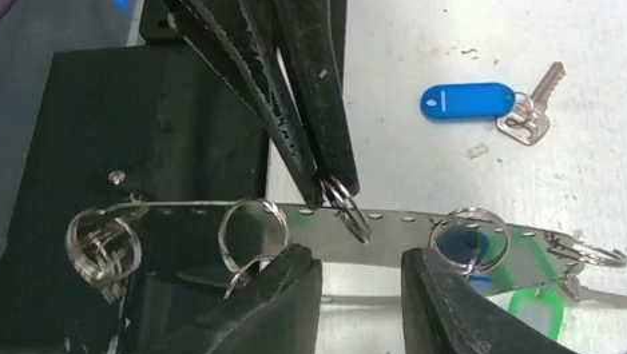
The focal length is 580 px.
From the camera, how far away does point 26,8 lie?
1.281ft

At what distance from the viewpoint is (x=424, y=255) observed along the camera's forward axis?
0.426 feet

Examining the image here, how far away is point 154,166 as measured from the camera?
0.32 meters

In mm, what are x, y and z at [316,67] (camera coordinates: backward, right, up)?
(-132, 1, 25)

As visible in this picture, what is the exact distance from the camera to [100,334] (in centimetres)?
28.4

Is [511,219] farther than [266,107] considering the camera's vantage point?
Yes

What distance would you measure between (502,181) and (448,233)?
141 millimetres

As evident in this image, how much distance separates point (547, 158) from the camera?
28.1 cm

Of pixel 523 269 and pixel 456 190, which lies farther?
pixel 456 190

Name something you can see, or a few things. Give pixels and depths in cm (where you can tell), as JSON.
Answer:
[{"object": "green key", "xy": [536, 305], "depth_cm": 24.6}, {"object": "band", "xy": [397, 231]}, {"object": "blue key", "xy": [465, 100], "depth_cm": 29.8}]

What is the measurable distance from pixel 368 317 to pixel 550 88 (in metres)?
0.15

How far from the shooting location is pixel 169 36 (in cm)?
34.9

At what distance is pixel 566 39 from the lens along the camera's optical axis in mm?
308

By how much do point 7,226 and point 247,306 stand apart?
26.7 centimetres

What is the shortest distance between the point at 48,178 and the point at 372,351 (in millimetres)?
199

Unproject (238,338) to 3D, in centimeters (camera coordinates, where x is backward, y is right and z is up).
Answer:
(-8.7, -1.1, -2.4)

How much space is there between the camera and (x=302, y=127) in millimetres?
140

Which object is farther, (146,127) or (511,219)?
(146,127)
